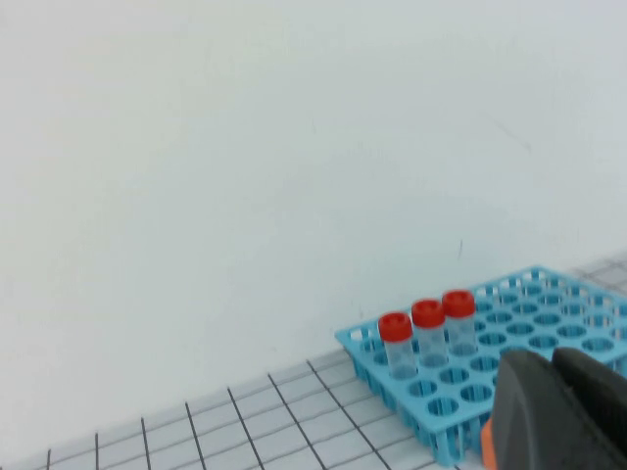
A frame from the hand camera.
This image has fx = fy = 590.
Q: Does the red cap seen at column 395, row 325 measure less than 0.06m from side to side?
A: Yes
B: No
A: A
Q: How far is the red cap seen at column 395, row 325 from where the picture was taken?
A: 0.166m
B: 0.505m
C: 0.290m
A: B
